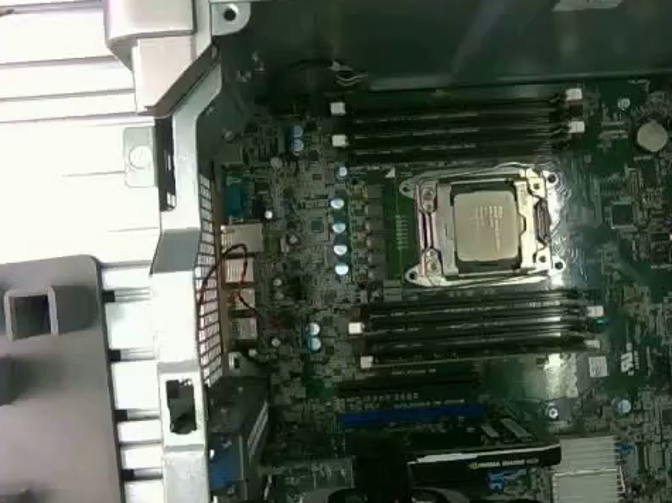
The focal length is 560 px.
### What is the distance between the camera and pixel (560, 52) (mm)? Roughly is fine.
About 314 mm

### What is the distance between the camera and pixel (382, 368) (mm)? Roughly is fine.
About 352 mm

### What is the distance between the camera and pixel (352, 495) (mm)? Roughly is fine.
About 119 mm

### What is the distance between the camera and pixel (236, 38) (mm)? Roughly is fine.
About 217 mm

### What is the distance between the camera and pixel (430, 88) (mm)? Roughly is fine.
About 358 mm

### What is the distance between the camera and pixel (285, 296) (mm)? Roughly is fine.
About 354 mm

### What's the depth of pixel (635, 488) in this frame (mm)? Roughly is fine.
About 353 mm

